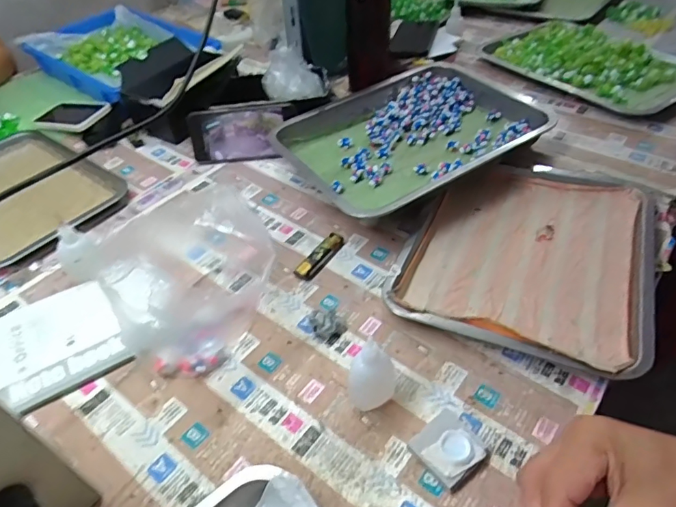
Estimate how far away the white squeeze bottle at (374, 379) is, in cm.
42.4
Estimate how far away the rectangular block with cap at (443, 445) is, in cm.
40.5
